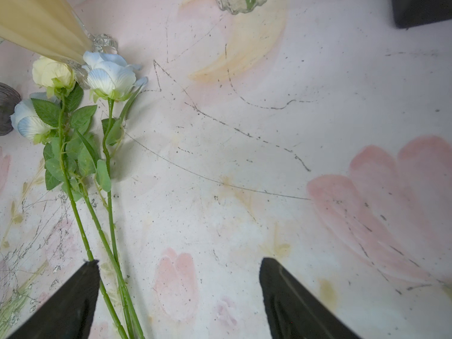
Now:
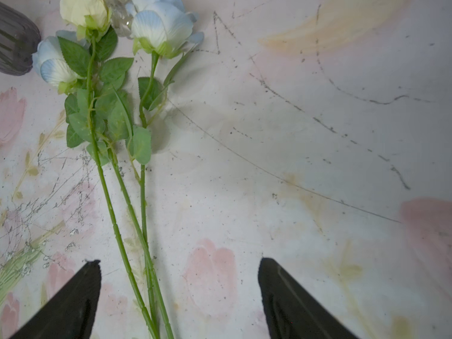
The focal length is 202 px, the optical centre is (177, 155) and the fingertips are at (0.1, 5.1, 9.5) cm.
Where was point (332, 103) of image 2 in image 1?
[245, 115]
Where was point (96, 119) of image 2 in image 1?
[68, 160]
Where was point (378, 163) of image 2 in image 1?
[285, 155]
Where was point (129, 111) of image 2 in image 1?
[94, 148]
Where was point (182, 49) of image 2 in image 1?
[131, 92]
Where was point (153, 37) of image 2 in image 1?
[104, 87]
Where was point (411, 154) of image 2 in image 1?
[305, 143]
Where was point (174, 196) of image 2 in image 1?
[139, 215]
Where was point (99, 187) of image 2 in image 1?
[75, 220]
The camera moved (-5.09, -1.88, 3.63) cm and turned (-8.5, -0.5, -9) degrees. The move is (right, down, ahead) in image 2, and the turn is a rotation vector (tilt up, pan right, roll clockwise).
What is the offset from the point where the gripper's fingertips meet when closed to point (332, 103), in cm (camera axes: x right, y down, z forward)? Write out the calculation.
Same point in image 1: (245, 115)
Lens distortion: small
Corrected for the turn = (245, 115) rotated by (8.5, 0.5, 9) degrees = (258, 95)
Parallax in x = 258 − 332 = -74 px
Pixels from centre = 258 − 177 = 81 px
Depth = (focal length × move right − pixels from centre × move ahead) / parallax = (202 × (-5.09) − 81 × 3.63) / (-74) = (-1028.18 − 294.03) / (-74) = -1322.21 / (-74) = 17.9 cm
Right of the camera ≈ 13.8 cm
Down from the camera ≈ -4.3 cm
From the fingertips = (right, down, depth) − fingertips = (13.8, -4.3, 17.9) − (0.1, 5.1, 9.5) = (13.7, -9.4, 8.4) cm
Would closing now pinch that exact spot? no
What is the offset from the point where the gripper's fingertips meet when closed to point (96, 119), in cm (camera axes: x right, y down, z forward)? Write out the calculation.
Same point in image 1: (68, 160)
Lens distortion: small
Corrected for the turn = (68, 160) rotated by (8.5, 0.5, 9) degrees = (72, 113)
Parallax in x = 72 − 96 = -24 px
Pixels from centre = 72 − 177 = -105 px
Depth = (focal length × move right − pixels from centre × move ahead) / parallax = (202 × (-5.09) − (-105) × 3.63) / (-24) = (-1028.18 − (-381.15)) / (-24) = -647.03 / (-24) = 27.0 cm
Right of the camera ≈ -10.9 cm
Down from the camera ≈ -4.5 cm
From the fingertips = (right, down, depth) − fingertips = (-10.9, -4.5, 27.0) − (0.1, 5.1, 9.5) = (-11.0, -9.6, 17.5) cm
Would closing now pinch that exact spot? no
